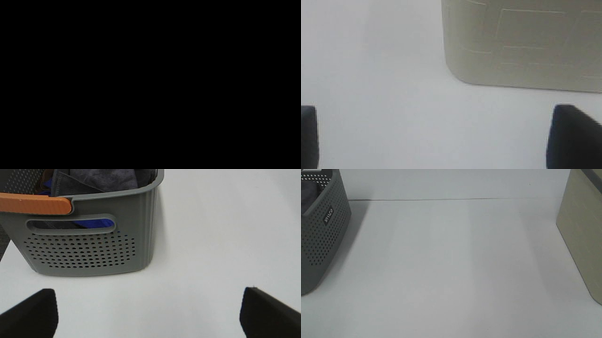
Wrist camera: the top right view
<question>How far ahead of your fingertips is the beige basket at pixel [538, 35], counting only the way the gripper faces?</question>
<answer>The beige basket at pixel [538, 35]: 0.200 m.</answer>
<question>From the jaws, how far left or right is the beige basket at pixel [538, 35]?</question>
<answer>Maybe 0.089 m right.</answer>
